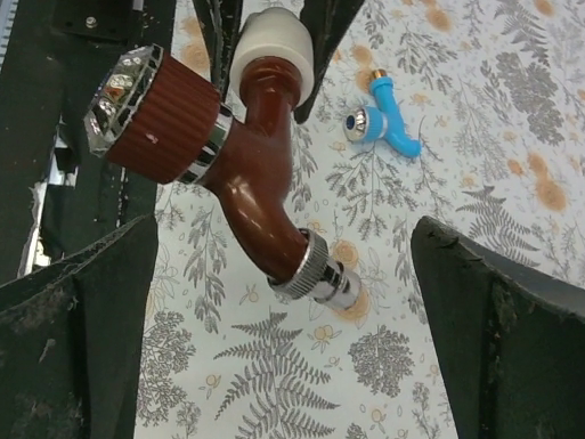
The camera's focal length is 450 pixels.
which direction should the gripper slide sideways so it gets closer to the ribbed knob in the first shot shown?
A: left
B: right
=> A: left
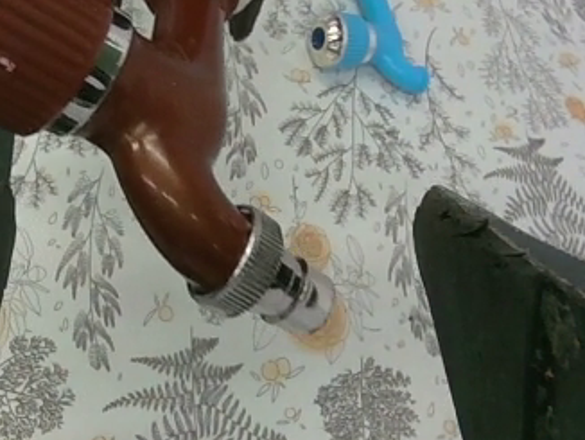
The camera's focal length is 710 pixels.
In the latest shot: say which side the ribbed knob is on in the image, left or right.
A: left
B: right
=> A: left
